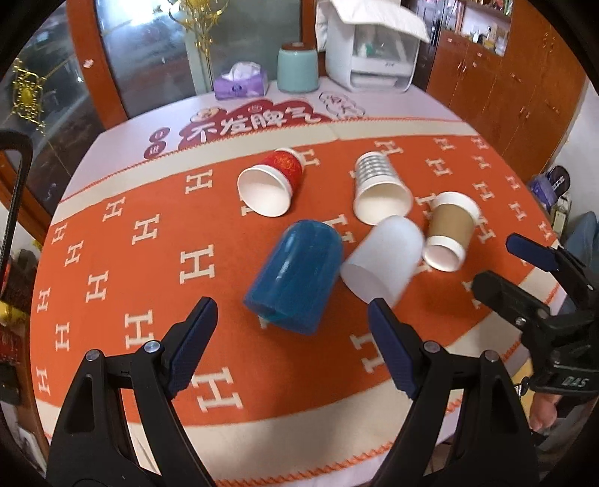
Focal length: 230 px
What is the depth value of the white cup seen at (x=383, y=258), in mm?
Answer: Its depth is about 209mm.
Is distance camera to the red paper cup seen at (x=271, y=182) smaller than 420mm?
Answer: yes
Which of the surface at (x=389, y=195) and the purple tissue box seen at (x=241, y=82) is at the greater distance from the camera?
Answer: The purple tissue box seen at (x=241, y=82), it's more distant.
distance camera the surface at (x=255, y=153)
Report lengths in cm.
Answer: Approximately 38.7cm.
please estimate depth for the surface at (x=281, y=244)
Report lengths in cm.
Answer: The camera is 22.5cm from the surface at (x=281, y=244).
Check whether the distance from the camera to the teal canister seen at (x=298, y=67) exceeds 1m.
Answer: no
